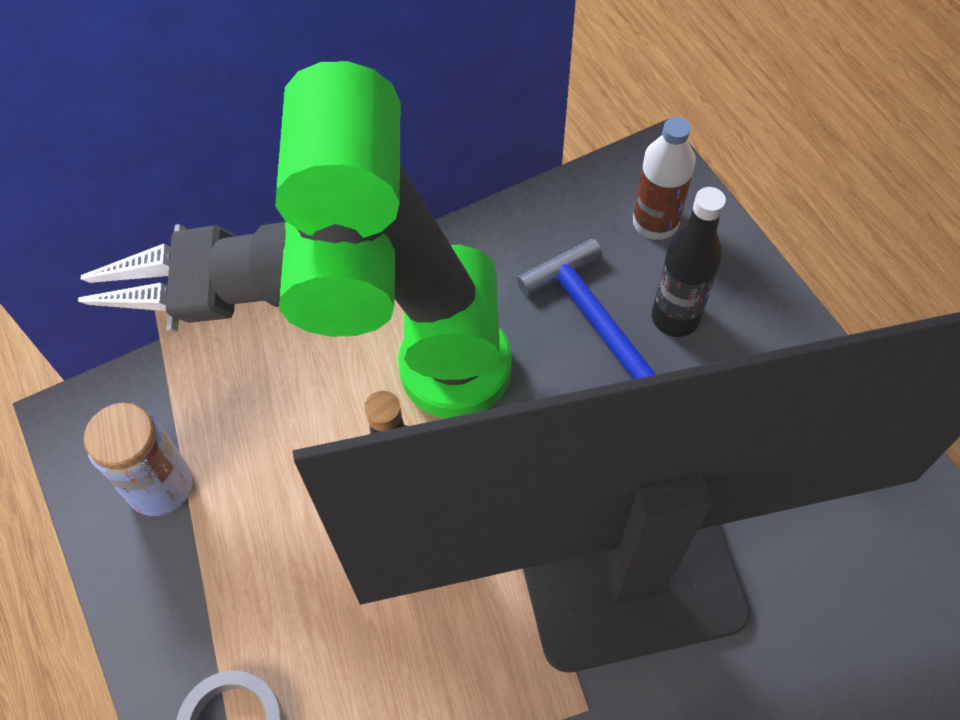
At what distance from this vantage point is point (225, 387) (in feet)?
3.901

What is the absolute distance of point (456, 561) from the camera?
886mm

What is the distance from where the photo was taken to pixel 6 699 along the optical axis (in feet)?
5.713

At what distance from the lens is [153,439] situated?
1.007m

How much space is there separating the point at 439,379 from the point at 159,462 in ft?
1.037

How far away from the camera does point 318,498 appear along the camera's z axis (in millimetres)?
696

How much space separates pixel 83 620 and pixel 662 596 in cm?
120.1

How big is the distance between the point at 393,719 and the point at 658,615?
291mm

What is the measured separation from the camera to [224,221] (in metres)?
1.524

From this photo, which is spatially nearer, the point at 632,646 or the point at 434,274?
the point at 434,274

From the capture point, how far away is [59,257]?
141.8 cm

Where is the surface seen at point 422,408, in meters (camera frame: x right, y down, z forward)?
(-0.067, 0.056, 1.162)

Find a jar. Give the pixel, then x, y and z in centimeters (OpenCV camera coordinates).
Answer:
(138,459), at (-34.0, 9.9, 99.7)

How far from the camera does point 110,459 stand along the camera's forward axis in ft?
3.243

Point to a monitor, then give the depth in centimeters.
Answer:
(636,484), 81.5 centimeters

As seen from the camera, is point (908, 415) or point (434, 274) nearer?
point (908, 415)

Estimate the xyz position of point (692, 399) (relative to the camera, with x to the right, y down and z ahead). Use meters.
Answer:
(0.146, 0.027, 0.690)

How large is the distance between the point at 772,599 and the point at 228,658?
1.879 ft
